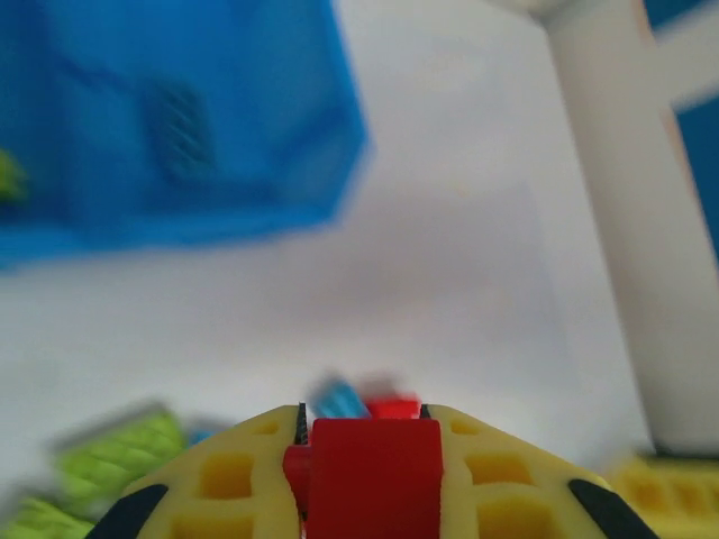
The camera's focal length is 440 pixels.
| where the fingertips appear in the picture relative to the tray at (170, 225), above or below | below |
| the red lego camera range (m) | 0.064 |
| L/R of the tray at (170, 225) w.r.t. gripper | left |
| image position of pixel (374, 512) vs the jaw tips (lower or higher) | lower |
